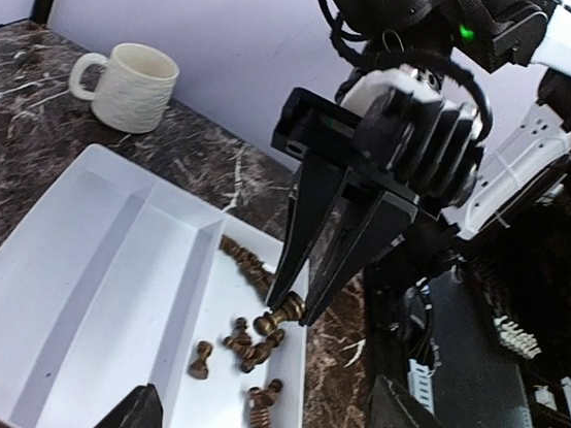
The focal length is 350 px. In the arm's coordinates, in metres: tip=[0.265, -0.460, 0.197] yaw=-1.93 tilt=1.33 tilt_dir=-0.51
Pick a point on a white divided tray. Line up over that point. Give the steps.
White divided tray: pixel (94, 305)
Spot straight below the gripper: below the image
Gap right in the image ≈ -0.055 m
Gap up in the image ≈ 0.115 m
Image right, in the arm's axes = (cos(yaw), sin(yaw)) = (cos(-1.93), sin(-1.93)) = (-0.352, -0.936)
Image up, in the arm's axes = (-sin(yaw), cos(yaw)) = (0.936, -0.352)
Move = gap right × image right + gap up × image up = -0.055 × (-0.352, -0.936) + 0.115 × (0.936, -0.352) = (0.127, 0.011) m
Goal = tip + move = (0.265, -0.460) + (0.127, 0.011) = (0.392, -0.449) m
Length of the move = √(0.127² + 0.011²) = 0.127 m
Lined up before moving (within 0.02 m)? 0.127 ≥ 0.02, so no
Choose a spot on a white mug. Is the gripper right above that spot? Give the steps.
White mug: pixel (130, 97)
Spot straight below the gripper: below the image
Gap right in the image ≈ -0.112 m
Gap up in the image ≈ 0.352 m
Image right, in the arm's axes = (cos(yaw), sin(yaw)) = (cos(-1.93), sin(-1.93)) = (-0.352, -0.936)
Image up, in the arm's axes = (-sin(yaw), cos(yaw)) = (0.936, -0.352)
Move = gap right × image right + gap up × image up = -0.112 × (-0.352, -0.936) + 0.352 × (0.936, -0.352) = (0.369, -0.019) m
Goal = tip + move = (0.265, -0.460) + (0.369, -0.019) = (0.634, -0.479) m
Length of the move = √(0.369² + (-0.019)²) = 0.369 m
Lined up (within 0.02 m)? 0.369 ≥ 0.02, so no
